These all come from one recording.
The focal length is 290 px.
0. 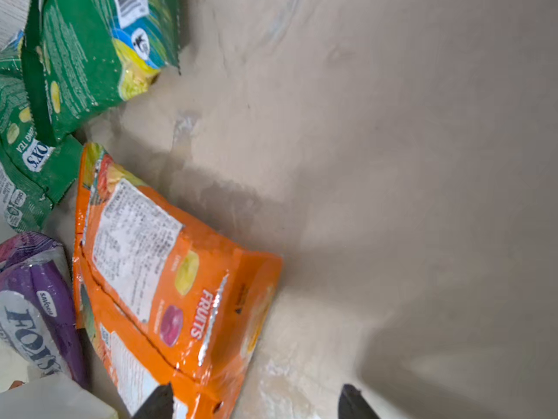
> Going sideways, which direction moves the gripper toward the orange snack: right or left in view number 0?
Left
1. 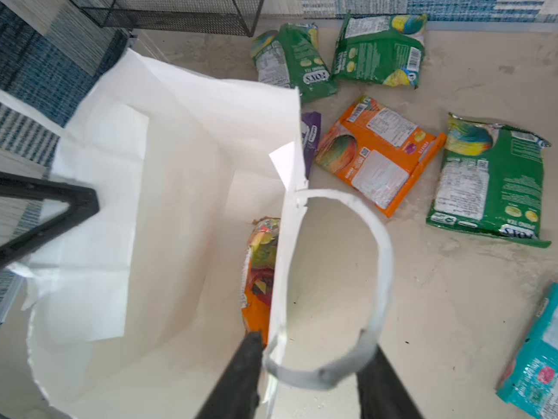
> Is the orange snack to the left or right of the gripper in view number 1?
Right
